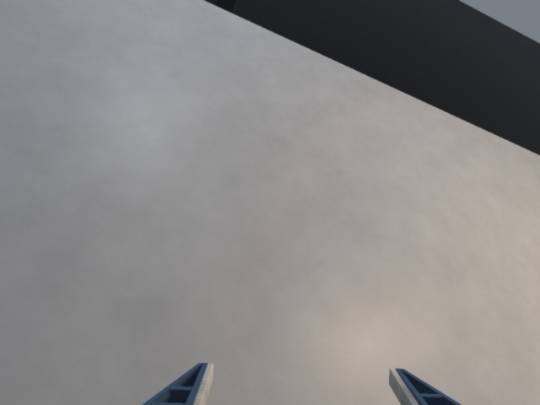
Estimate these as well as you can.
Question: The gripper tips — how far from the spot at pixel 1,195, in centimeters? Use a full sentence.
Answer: The distance separating the spot at pixel 1,195 from the fingertips is 37.8 cm.

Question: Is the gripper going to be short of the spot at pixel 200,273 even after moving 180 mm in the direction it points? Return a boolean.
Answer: True

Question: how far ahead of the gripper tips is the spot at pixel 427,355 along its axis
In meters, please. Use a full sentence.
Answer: Measured along the approach axis, the fingertips are short of the spot at pixel 427,355 by 0.306 m.

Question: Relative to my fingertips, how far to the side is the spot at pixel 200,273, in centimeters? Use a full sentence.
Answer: To line the gripper up with the spot at pixel 200,273, it needs to move 9.0 cm left.

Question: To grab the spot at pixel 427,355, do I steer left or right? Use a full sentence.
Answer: The side of the gripper that the spot at pixel 427,355 is on is the right.

